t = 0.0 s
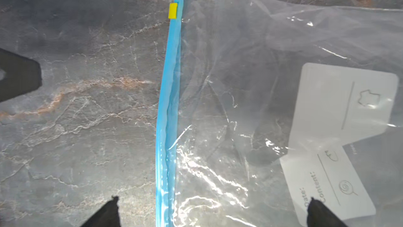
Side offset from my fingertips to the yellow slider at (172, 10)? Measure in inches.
left by 1.4 inches
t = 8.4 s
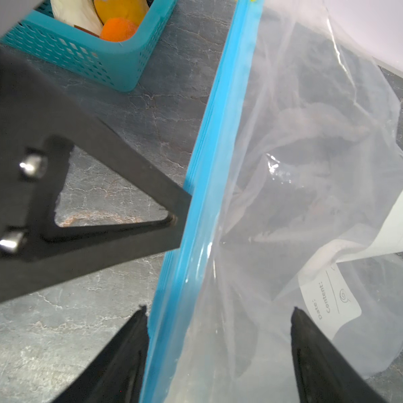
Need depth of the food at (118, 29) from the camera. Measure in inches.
9.6 inches
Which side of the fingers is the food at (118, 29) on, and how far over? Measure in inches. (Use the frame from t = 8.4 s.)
left by 4.1 inches
